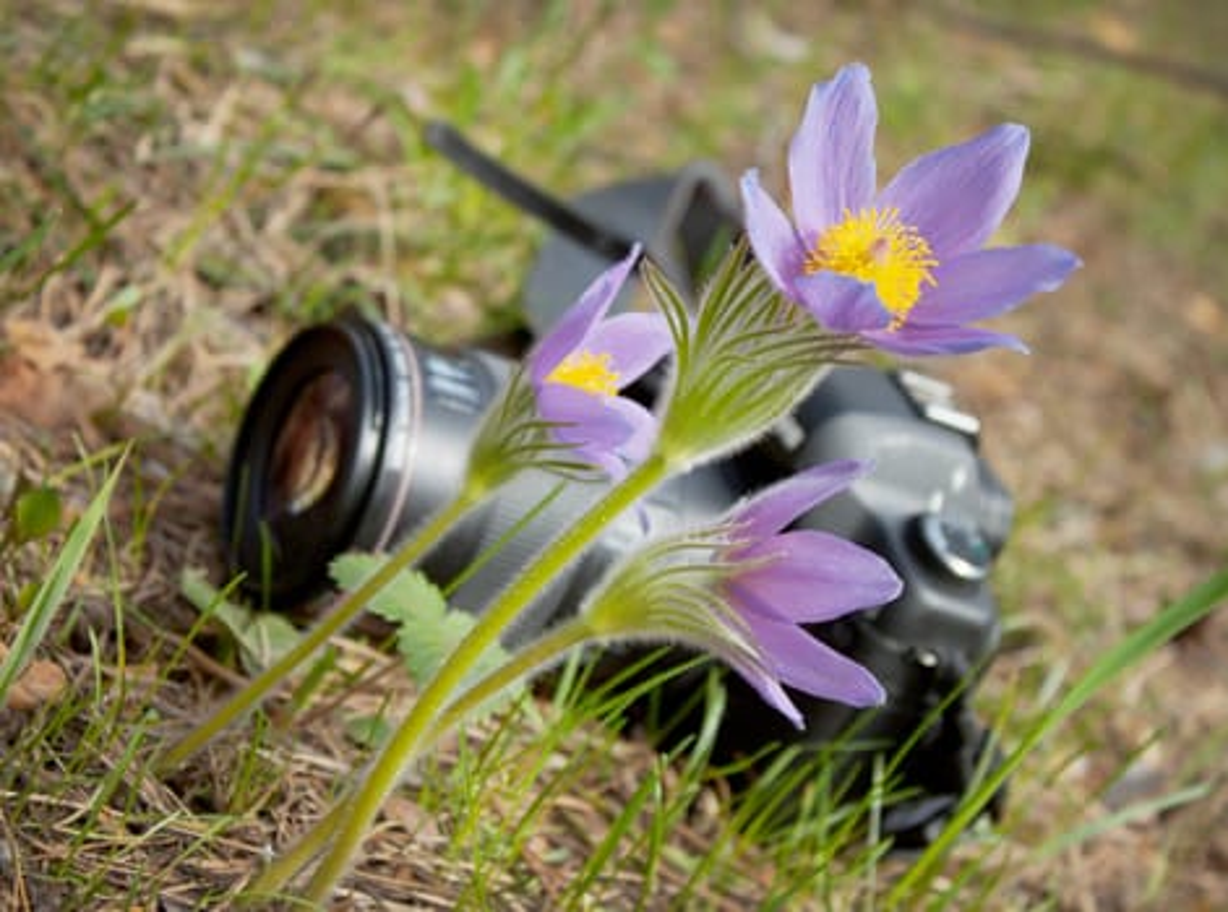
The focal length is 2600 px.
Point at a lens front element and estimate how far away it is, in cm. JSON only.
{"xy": [311, 444], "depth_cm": 71.2}
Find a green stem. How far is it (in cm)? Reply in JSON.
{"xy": [465, 665], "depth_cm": 54.2}
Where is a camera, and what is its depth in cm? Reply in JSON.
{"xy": [426, 415], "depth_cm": 67.3}
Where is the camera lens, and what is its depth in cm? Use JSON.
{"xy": [348, 449], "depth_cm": 67.2}
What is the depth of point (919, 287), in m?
0.530
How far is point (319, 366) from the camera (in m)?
0.705
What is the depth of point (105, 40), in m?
0.896
